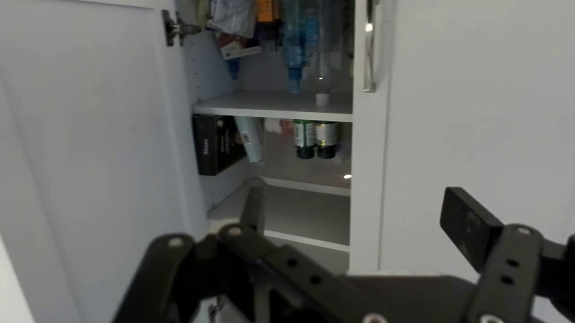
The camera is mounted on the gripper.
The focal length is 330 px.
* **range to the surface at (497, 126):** 51.0 centimeters
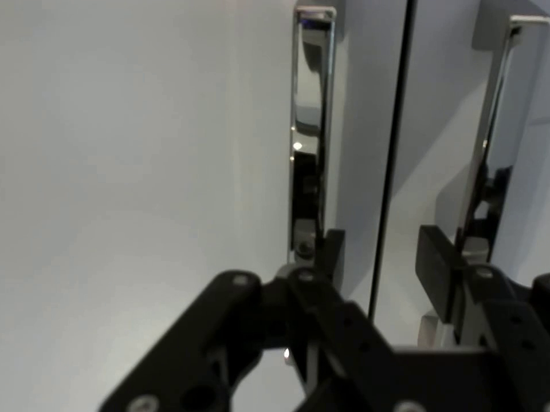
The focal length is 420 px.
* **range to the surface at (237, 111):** 18.1 centimeters
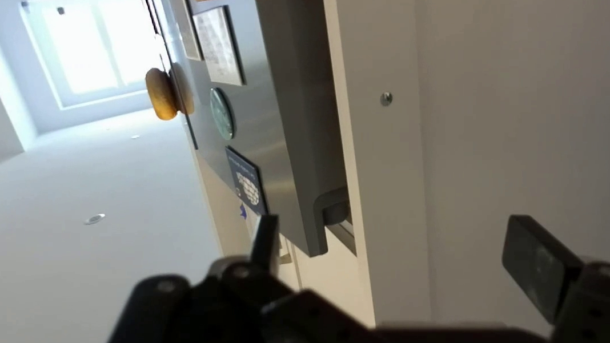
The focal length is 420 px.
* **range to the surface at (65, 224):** 263.8 centimeters
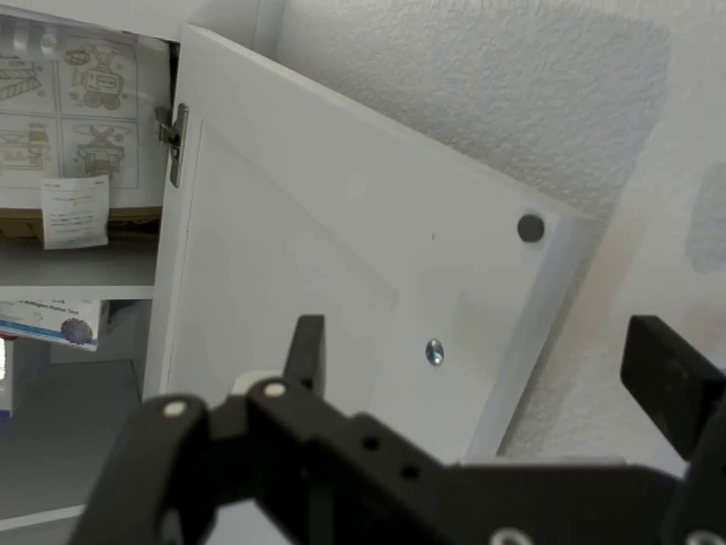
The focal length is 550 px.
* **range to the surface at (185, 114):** 40.7 centimeters
